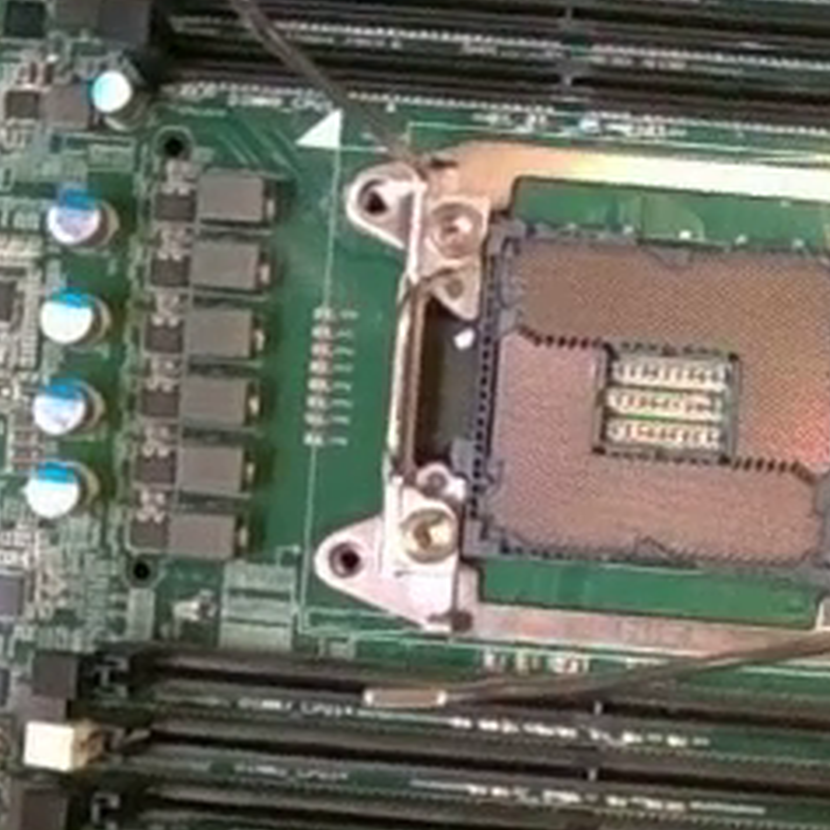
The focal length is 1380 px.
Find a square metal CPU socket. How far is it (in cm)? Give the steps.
Location: (674, 383)
Opposite edges: (655, 565), (681, 248)
Apparent size = √((681 - 655)² + (565 - 248)²) = 318 px
Real size ≈ 4.9 cm
Depth = focal length × real size / apparent size = 1380 × 4.9 / 318 = 21.3 cm
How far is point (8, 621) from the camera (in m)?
0.218
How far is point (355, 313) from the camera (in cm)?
21.5
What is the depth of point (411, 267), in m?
0.210
